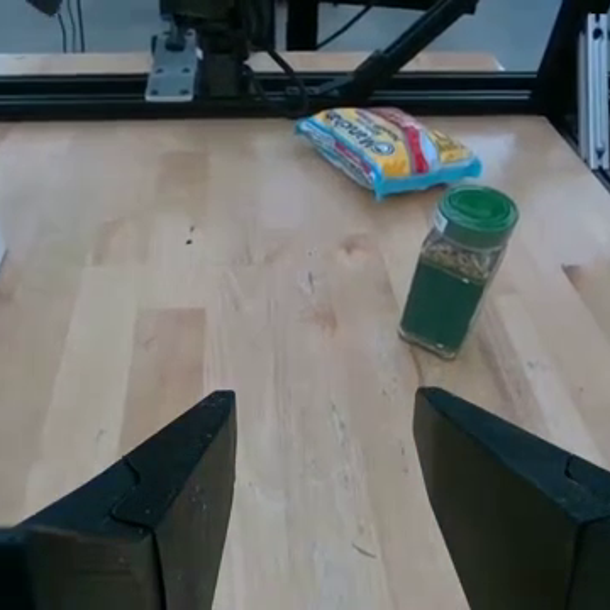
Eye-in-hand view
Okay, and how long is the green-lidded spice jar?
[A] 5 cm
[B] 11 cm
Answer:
B
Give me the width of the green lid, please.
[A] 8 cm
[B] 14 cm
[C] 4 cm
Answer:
C
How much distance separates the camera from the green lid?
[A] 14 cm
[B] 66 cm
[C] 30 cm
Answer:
C
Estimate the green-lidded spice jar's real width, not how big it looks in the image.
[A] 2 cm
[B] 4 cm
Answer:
B
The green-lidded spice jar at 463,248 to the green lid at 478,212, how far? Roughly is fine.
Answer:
2 cm
